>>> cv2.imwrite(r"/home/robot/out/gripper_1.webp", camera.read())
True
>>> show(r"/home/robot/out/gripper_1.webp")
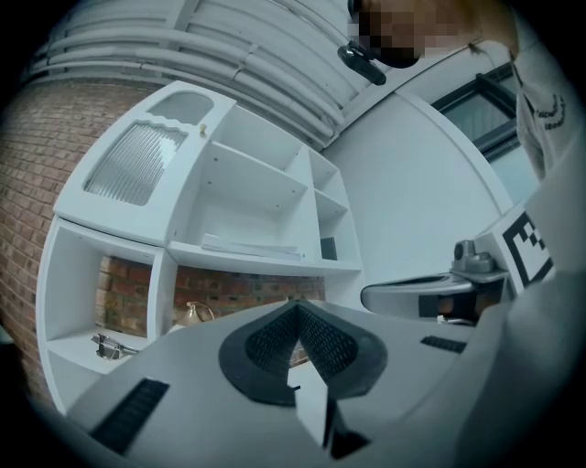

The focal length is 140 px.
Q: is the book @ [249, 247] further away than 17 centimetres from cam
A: Yes.
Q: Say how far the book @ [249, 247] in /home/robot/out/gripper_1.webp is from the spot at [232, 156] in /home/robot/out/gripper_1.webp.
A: About 30.2 centimetres, straight-line.
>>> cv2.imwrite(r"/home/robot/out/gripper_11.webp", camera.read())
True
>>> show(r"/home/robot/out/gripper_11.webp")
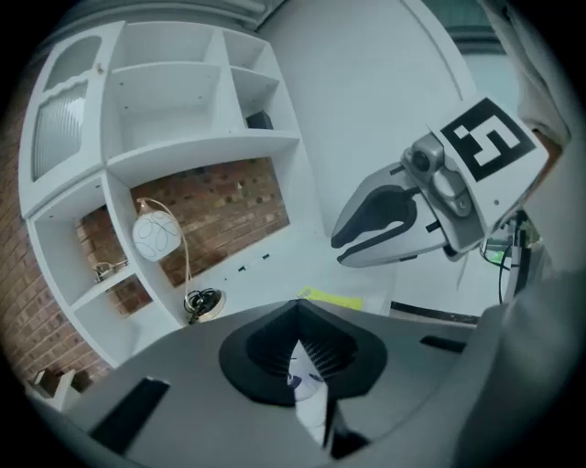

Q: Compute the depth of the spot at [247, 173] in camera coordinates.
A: Looks like 70.7 centimetres.
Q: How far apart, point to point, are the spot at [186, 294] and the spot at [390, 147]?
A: About 108.7 centimetres.
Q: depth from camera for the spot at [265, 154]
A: 67.9 centimetres.
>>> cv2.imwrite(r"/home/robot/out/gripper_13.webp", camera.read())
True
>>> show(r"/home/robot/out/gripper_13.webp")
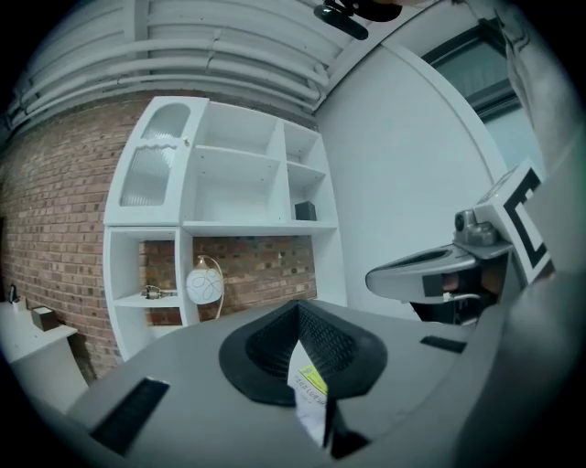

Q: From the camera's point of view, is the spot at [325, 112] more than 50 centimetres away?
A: Yes.
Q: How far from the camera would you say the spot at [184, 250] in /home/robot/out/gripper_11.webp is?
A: The depth is 52.1 centimetres.
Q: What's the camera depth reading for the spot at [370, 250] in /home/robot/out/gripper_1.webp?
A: Looks like 88.9 centimetres.
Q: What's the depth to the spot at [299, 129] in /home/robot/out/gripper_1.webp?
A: Somewhere near 112.1 centimetres.
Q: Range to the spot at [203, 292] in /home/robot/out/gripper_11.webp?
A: The spot at [203, 292] in /home/robot/out/gripper_11.webp sits about 46.8 centimetres away.
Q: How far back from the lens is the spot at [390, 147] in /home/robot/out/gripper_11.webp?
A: Somewhere near 57.6 centimetres.
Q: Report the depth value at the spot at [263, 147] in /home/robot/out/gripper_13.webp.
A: It's 85.1 centimetres away.
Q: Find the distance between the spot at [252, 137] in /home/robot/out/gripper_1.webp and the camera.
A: Depth: 60.4 centimetres.
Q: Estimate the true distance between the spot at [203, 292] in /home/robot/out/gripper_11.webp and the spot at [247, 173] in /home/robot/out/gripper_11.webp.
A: My estimate is 62.6 centimetres.
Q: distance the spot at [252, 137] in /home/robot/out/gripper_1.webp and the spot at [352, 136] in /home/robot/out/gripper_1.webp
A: Approximately 113.6 centimetres.
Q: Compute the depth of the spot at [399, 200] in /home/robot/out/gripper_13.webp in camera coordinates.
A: It's 70.4 centimetres away.
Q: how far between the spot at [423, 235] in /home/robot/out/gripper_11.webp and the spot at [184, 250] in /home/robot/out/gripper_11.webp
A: Around 73.5 centimetres.
